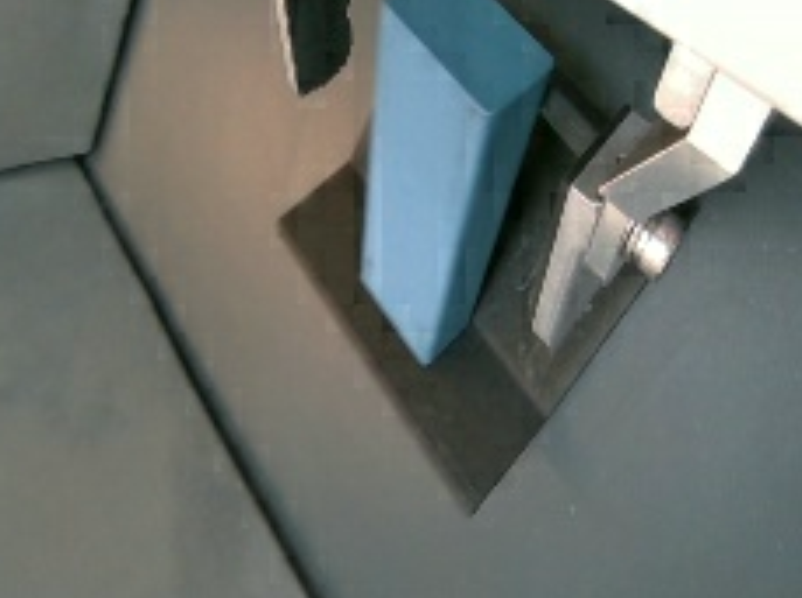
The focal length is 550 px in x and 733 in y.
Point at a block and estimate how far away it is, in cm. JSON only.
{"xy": [460, 85], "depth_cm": 12.9}
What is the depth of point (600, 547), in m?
0.207
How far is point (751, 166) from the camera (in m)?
0.172
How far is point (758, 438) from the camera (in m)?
0.176
